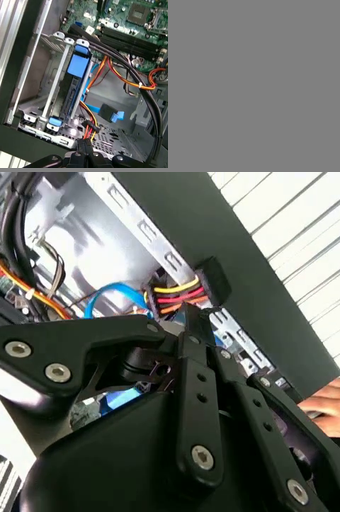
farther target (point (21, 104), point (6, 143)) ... Point (21, 104)
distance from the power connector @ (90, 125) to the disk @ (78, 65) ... 83 mm
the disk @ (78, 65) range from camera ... 186 mm
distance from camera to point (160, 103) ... 322 mm
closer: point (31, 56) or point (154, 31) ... Point (31, 56)
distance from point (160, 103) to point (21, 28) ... 317 mm
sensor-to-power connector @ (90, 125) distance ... 190 mm
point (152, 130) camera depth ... 334 mm
